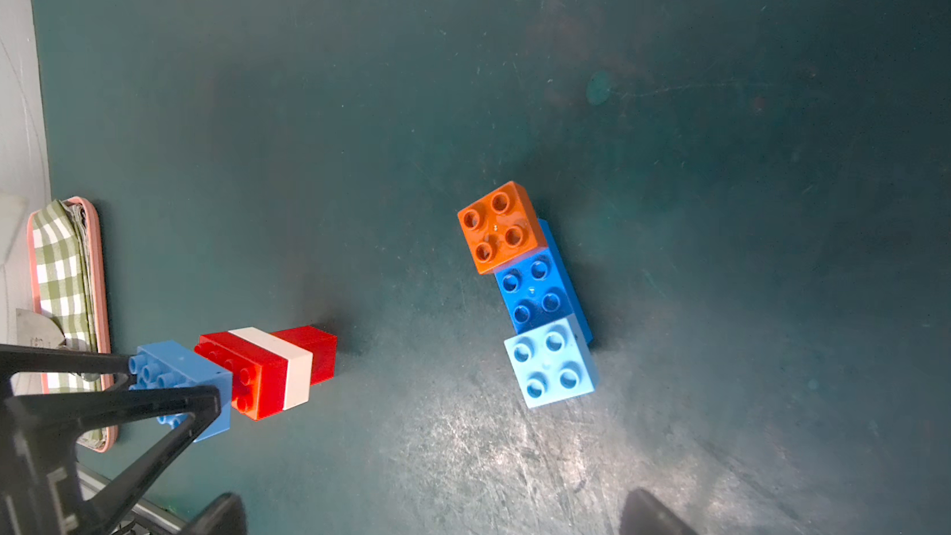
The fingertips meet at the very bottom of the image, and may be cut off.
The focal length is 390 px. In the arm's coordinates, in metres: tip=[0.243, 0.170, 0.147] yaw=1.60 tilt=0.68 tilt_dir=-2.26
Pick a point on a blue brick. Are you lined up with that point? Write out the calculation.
Blue brick: at (551, 358)
Spot straight below the gripper: (532, 410)
Offset right in the picture ≈ 0.008 m
Offset up in the picture ≈ 0.024 m
Picture right, in the arm's axes = (cos(yaw), sin(yaw)) = (cos(1.60), sin(1.60)) = (-0.029, 1.000)
Picture up, in the arm's axes = (-sin(yaw), cos(yaw)) = (-1.000, -0.029)
Move = offset right × picture right + offset up × picture up = 0.008 × (-0.029, 1.000) + 0.024 × (-1.000, -0.029) = (-0.024, 0.007) m
New position = tip + move = (0.243, 0.170) + (-0.024, 0.007) = (0.219, 0.177) m
Distance to move = √((-0.024)² + 0.007²) = 0.025 m
Lined up (within 0.02 m)? 0.025 ≥ 0.02, so no
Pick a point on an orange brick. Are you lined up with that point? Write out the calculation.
Orange brick: at (501, 229)
Spot straight below the gripper: (532, 410)
Offset right in the picture ≈ -0.016 m
Offset up in the picture ≈ 0.079 m
Picture right, in the arm's axes = (cos(yaw), sin(yaw)) = (cos(1.60), sin(1.60)) = (-0.029, 1.000)
Picture up, in the arm's axes = (-sin(yaw), cos(yaw)) = (-1.000, -0.029)
Move = offset right × picture right + offset up × picture up = -0.016 × (-0.029, 1.000) + 0.079 × (-1.000, -0.029) = (-0.079, -0.018) m
New position = tip + move = (0.243, 0.170) + (-0.079, -0.018) = (0.164, 0.152) m
Distance to move = √((-0.079)² + (-0.018)²) = 0.081 m
Lined up (within 0.02 m)? 0.081 ≥ 0.02, so no
